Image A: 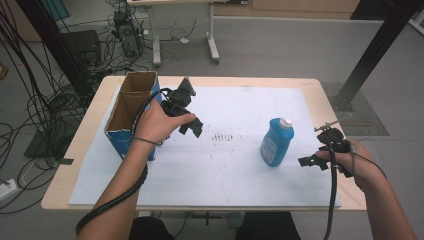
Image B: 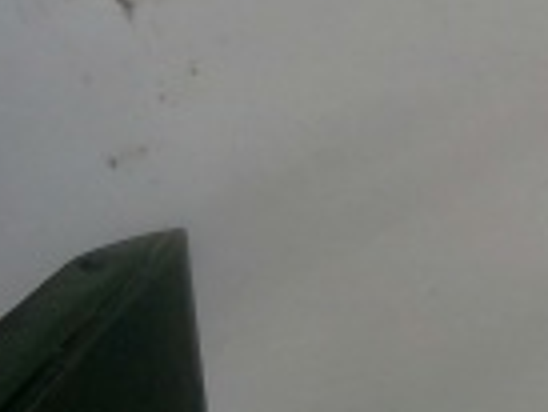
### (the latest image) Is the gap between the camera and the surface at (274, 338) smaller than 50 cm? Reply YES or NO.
YES

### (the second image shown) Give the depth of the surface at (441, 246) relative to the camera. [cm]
23.4 cm

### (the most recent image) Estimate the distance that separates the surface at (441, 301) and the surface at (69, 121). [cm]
10.8 cm

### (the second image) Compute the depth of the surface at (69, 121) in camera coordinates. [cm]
24.2 cm

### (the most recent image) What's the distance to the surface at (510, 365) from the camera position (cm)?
23.2 cm

